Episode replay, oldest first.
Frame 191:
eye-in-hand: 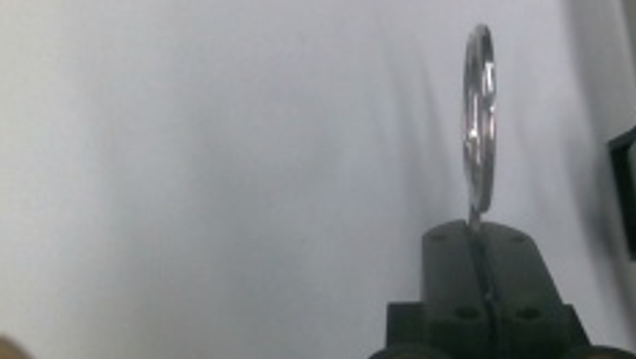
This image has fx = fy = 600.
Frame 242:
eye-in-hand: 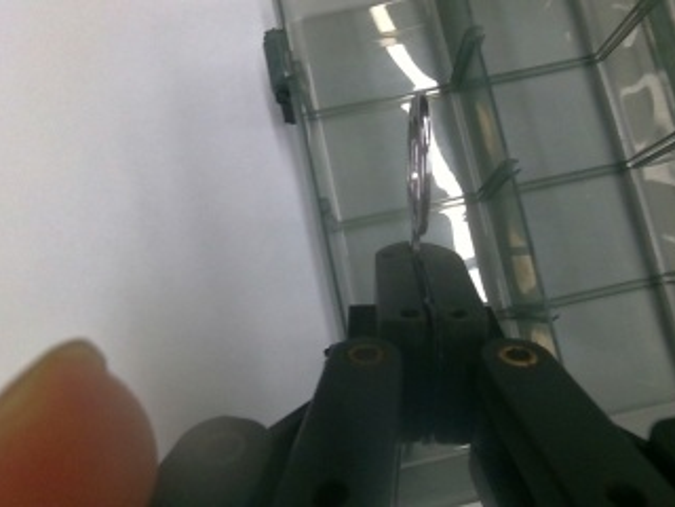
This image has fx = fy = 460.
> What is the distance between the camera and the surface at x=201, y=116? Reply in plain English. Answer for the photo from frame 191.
The camera is 14.9 centimeters from the surface at x=201, y=116.
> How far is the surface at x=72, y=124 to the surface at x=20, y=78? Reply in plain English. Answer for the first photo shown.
I get 1.8 centimeters.
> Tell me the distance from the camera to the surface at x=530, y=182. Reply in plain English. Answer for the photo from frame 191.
It's 13.0 centimeters away.
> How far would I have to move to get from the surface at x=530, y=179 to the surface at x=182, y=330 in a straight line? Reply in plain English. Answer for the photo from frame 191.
Roughly 8.9 centimeters in a straight line.
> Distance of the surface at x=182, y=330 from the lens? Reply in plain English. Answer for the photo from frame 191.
I'd estimate 14.6 centimeters.
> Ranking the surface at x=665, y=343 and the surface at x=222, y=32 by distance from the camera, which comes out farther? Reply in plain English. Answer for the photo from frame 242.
The surface at x=222, y=32, it's more distant.
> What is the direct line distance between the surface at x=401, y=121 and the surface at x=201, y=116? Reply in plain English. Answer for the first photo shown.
Estimated: 4.8 centimeters.
